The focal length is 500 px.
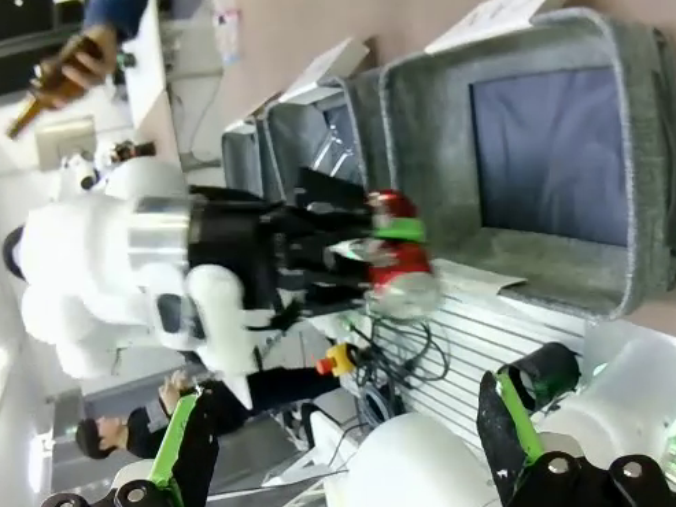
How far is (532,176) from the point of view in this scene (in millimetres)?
477

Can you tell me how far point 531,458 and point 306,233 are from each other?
29.1 centimetres

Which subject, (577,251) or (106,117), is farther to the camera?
(106,117)

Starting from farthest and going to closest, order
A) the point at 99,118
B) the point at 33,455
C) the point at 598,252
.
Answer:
the point at 99,118 → the point at 33,455 → the point at 598,252

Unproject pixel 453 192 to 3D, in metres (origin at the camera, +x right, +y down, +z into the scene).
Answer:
(0.131, -0.070, 0.557)

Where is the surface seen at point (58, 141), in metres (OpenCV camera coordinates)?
(-3.147, -1.303, 4.974)

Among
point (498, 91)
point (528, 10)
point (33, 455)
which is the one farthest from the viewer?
point (33, 455)

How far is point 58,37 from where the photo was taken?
429.7 centimetres

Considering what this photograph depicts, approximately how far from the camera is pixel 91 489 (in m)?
3.73

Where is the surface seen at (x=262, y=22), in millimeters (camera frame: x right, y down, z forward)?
(-153, -482, 961)

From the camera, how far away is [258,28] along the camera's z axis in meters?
0.98

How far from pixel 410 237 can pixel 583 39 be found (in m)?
0.23

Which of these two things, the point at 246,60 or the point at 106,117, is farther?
the point at 106,117

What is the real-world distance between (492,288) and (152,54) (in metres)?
2.10

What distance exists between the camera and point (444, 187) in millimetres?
558

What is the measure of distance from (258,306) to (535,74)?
0.34 metres

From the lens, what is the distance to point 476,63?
1.595 ft

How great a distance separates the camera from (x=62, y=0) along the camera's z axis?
4027 mm

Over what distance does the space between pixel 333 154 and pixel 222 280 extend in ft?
1.73

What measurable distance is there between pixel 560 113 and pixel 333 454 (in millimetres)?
1056

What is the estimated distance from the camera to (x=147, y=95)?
230.5 cm

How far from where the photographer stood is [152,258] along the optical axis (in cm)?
35.4

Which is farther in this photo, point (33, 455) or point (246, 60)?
point (33, 455)
